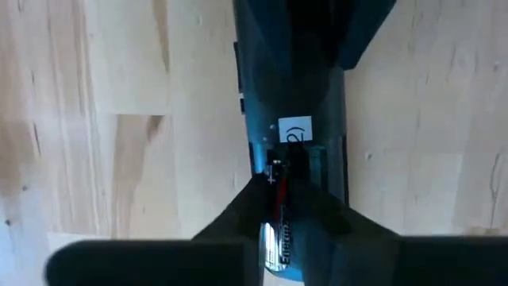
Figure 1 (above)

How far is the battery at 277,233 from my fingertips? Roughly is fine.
21 mm.
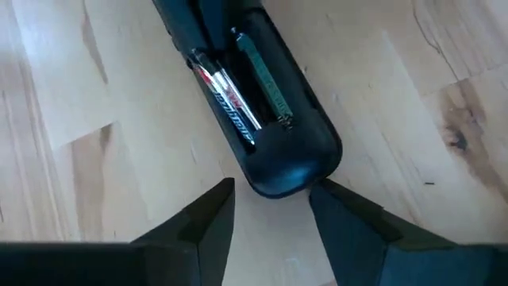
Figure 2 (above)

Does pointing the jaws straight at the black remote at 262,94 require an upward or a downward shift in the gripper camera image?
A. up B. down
A
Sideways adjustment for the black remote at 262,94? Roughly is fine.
7 mm to the left.
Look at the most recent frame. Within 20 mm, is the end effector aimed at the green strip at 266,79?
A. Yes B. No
B
